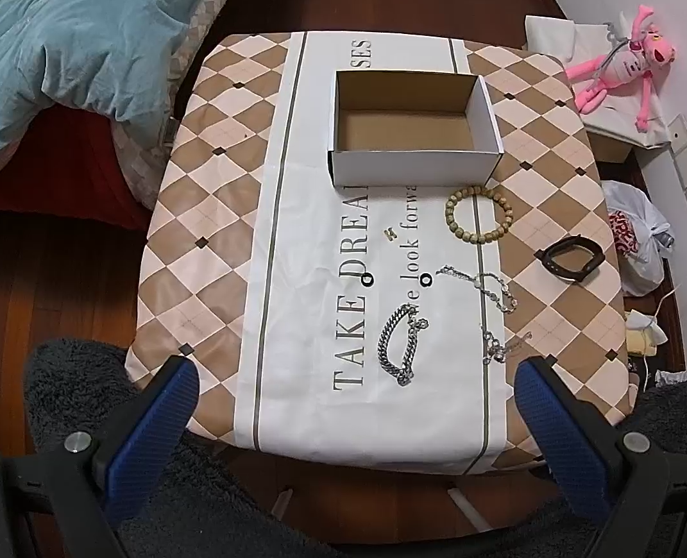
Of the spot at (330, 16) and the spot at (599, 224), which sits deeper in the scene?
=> The spot at (330, 16).
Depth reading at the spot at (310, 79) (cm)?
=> 49.0 cm.
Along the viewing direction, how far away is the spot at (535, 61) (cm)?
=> 50.0 cm.
